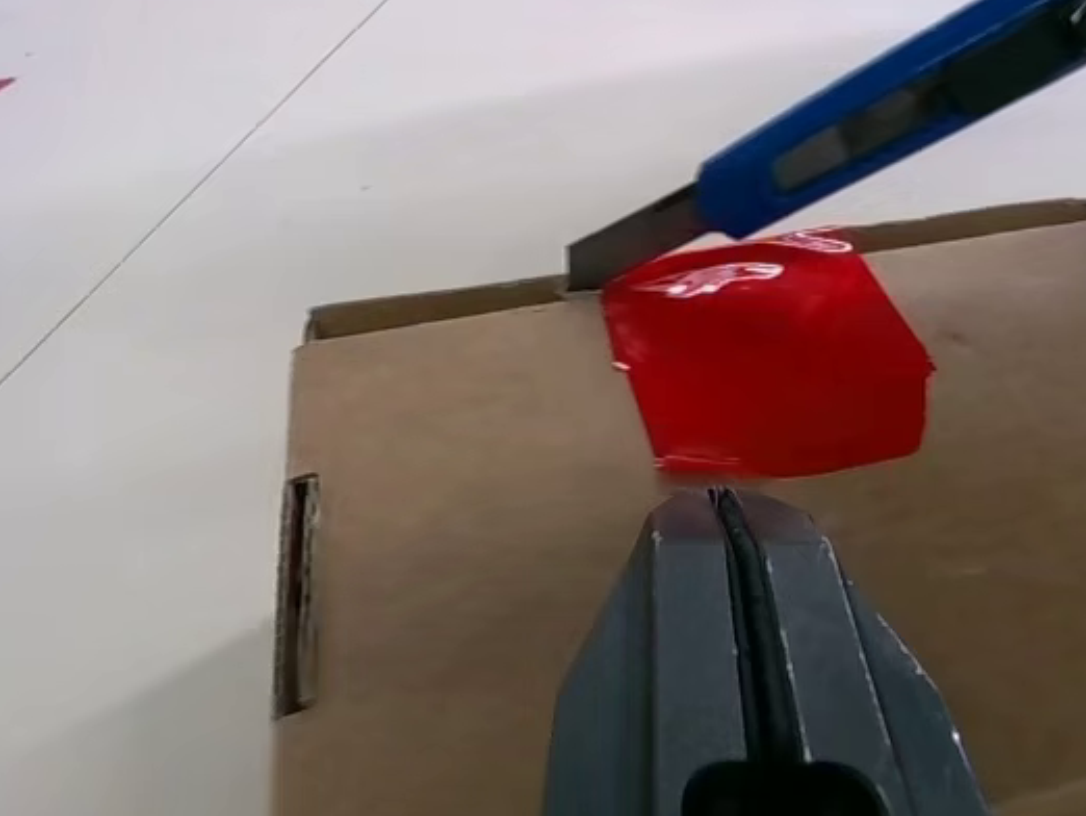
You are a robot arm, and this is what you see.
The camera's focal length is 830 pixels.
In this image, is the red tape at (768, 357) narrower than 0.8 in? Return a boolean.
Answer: False
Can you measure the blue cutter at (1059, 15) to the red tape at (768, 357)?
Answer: 6.3 cm
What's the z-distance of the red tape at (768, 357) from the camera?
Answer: 12.6 cm
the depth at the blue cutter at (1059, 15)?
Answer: 11.4 cm
